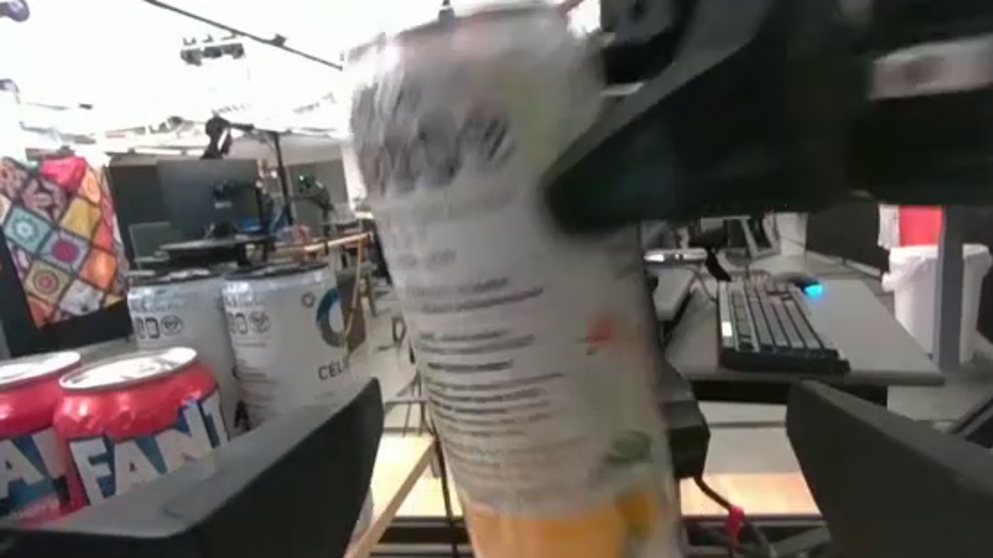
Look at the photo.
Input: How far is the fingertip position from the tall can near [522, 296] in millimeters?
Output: about 27 mm
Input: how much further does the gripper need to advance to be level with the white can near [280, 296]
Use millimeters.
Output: about 175 mm
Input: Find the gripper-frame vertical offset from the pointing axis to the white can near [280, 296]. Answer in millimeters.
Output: 40 mm down
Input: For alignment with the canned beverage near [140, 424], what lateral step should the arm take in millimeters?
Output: 178 mm left
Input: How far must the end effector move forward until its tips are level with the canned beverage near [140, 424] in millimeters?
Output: about 115 mm
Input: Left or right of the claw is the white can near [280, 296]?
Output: left
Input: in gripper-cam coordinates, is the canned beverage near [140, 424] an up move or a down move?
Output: down
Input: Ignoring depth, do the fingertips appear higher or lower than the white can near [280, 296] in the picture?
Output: lower
